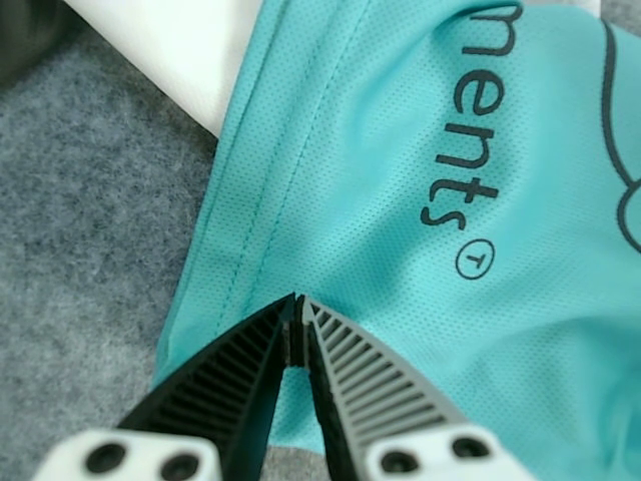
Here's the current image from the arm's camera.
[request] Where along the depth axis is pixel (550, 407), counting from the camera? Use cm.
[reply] 13.2 centimeters
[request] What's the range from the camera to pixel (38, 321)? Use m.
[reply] 0.131 meters
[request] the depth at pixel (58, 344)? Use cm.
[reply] 13.1 centimeters
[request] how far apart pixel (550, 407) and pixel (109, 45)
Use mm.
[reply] 163 millimeters
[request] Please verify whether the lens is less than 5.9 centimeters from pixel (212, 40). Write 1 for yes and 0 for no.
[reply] 0
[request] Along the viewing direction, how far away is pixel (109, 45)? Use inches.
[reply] 5.1 inches
